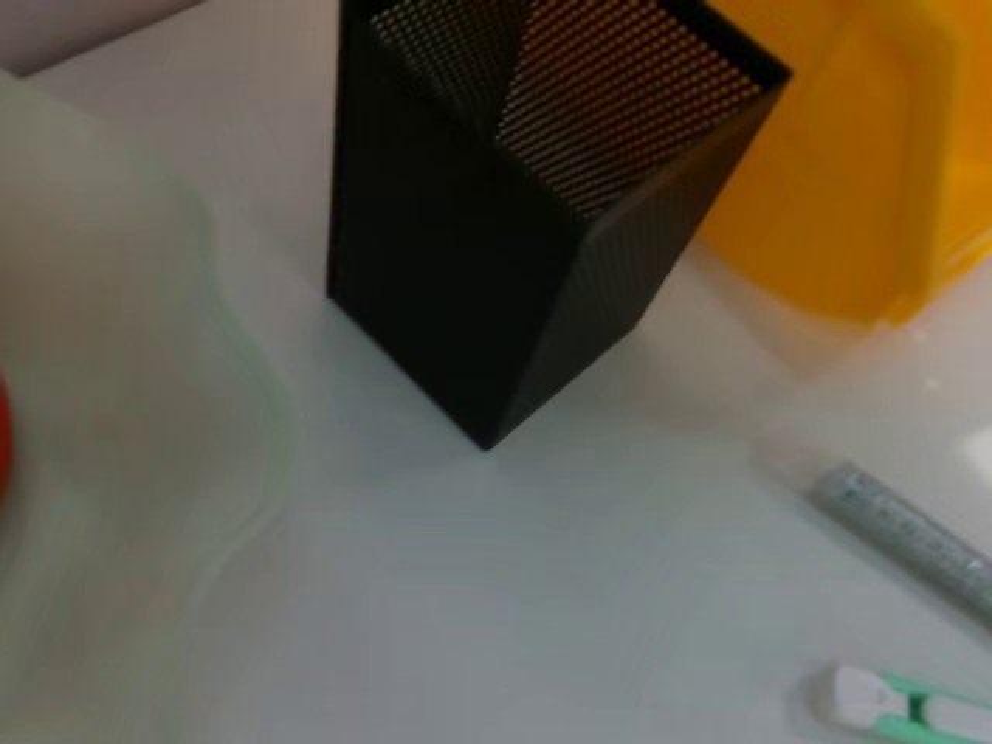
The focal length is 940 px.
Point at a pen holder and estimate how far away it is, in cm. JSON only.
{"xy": [538, 151], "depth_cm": 26.3}
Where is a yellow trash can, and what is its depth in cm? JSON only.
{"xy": [856, 208], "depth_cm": 25.8}
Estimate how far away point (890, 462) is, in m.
0.30
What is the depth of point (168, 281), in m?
0.24
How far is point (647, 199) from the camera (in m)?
0.20
